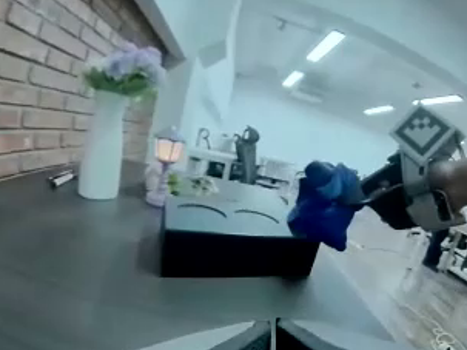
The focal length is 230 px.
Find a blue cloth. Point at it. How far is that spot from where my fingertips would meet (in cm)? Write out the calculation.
Where the fingertips would meet: pixel (279, 312), depth ≈ 11.0 cm
Blue cloth: pixel (330, 195), depth ≈ 32.9 cm
Forward = object depth - fingertip depth = 32.9 - 11.0 = 21.9 cm
Right of the fingertips ≈ 8.9 cm
Down from the fingertips ≈ -6.8 cm
Total distance = sqrt(forward^2 + right^2 + down^2) = sqrt(21.9^2 + 8.9^2 + (-6.8)^2) = 24.6 cm
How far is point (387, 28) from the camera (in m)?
1.548
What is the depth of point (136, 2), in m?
0.696
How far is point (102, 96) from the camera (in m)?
0.415
